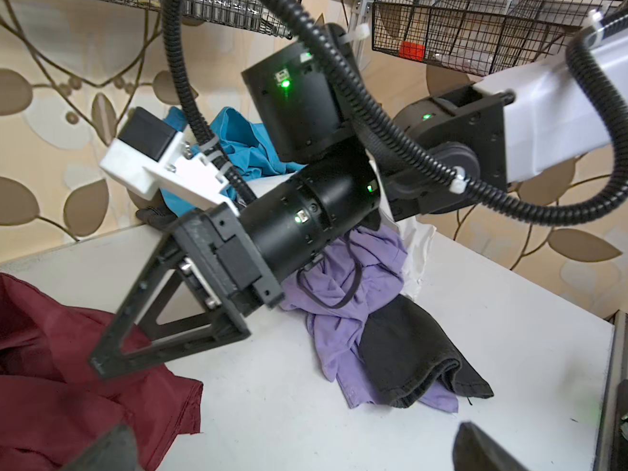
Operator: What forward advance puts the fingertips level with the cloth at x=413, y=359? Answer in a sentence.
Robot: Looking down the gripper's axis, the fingertips are behind the cloth at x=413, y=359 by 240 millimeters.
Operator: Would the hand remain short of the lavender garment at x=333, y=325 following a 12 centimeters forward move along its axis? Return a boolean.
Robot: true
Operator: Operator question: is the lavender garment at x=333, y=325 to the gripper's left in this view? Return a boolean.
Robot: false
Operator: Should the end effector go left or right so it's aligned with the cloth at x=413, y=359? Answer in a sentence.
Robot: In the photo, the cloth at x=413, y=359 is found to the right of the gripper.
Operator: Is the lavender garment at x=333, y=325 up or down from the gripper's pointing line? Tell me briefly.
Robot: It's down in the gripper's frame.
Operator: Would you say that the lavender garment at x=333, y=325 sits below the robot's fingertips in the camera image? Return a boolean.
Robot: False.
